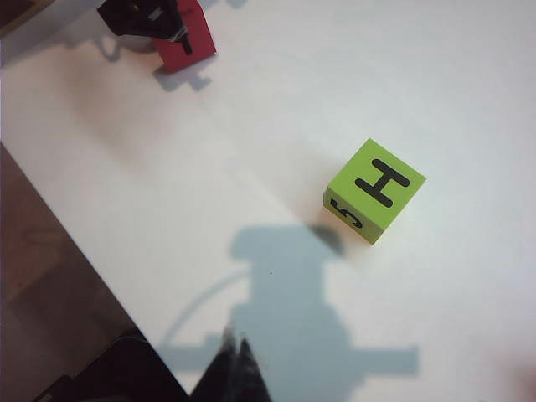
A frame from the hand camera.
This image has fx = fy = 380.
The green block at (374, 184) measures 5.0 cm across.
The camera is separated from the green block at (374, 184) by 27.4 cm.
